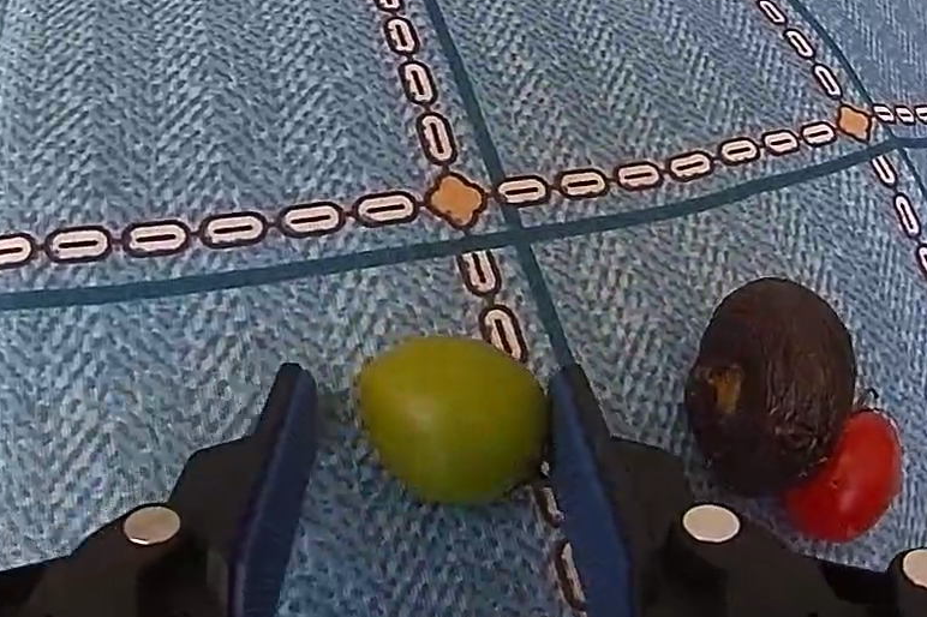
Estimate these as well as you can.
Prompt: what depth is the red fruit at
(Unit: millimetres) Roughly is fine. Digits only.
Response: 115

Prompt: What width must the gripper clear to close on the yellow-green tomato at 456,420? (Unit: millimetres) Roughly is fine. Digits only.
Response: 30

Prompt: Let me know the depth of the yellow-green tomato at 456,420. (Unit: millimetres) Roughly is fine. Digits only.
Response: 110

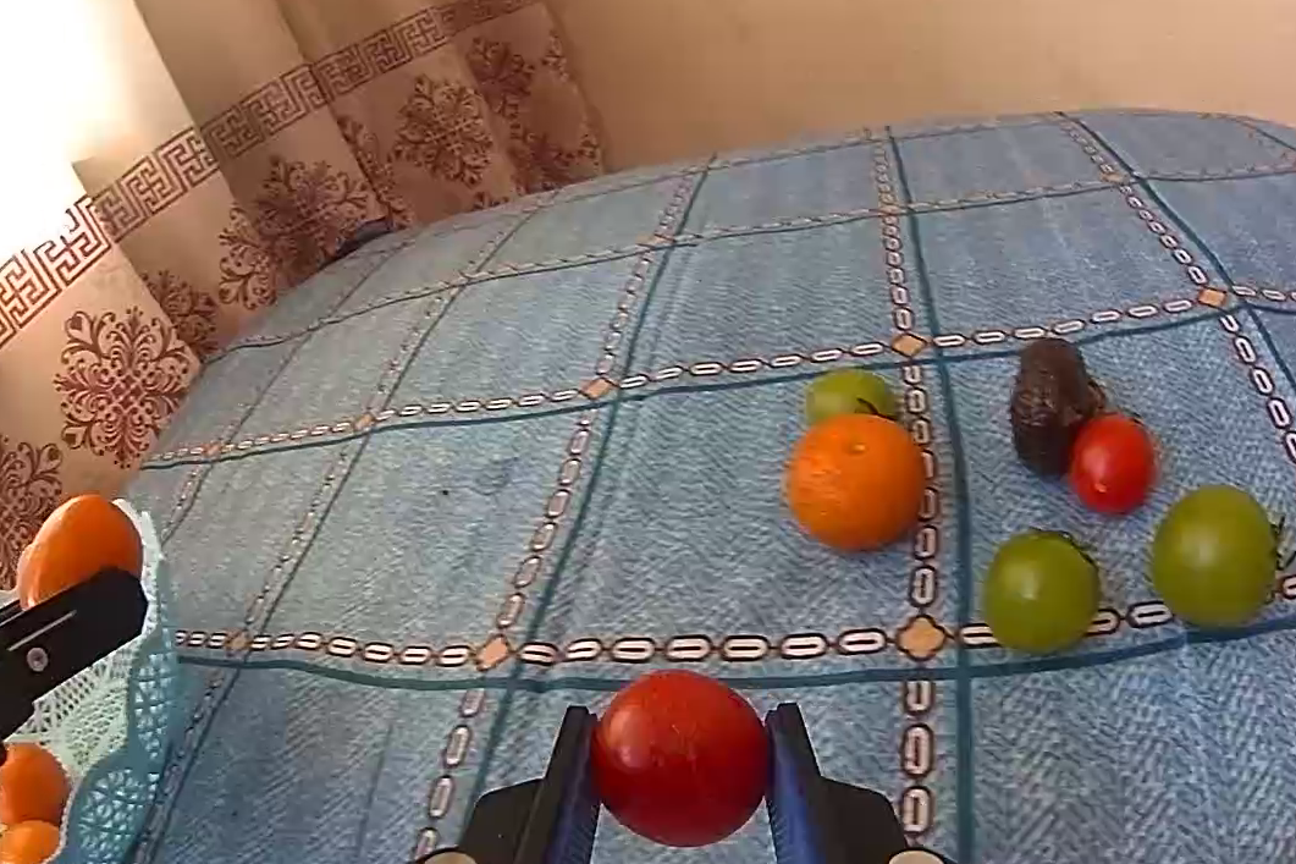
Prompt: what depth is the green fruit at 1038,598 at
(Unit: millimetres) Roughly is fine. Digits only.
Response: 162

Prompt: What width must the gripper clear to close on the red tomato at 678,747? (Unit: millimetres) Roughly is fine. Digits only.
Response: 28

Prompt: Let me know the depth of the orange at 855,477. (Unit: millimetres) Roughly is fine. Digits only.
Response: 196

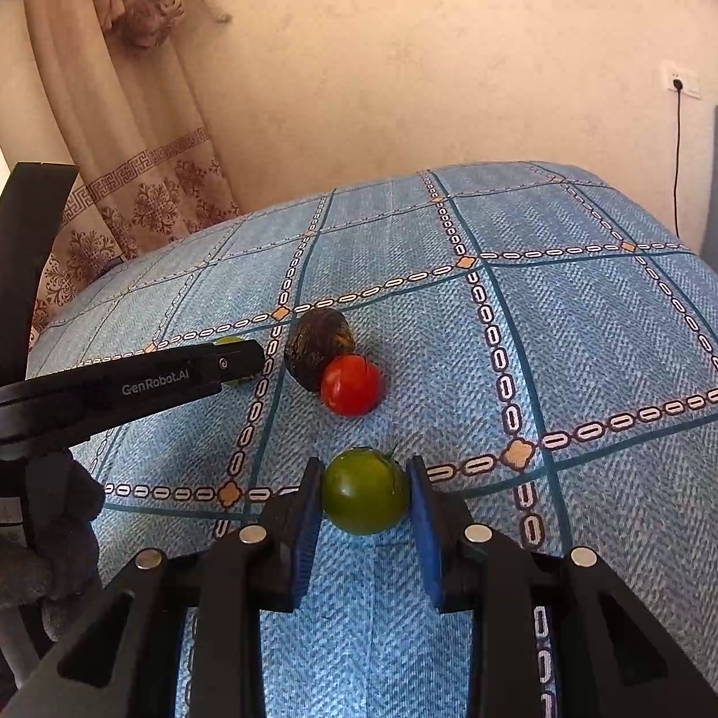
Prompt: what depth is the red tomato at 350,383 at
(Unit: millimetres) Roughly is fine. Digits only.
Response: 151

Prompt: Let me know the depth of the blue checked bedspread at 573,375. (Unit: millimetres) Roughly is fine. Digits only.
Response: 138

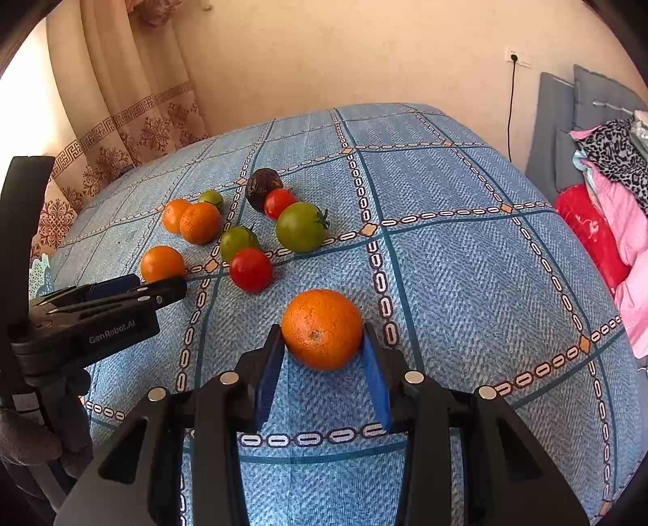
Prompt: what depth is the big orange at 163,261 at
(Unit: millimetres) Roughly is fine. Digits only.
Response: 166

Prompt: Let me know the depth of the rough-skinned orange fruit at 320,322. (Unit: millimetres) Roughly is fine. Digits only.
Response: 106

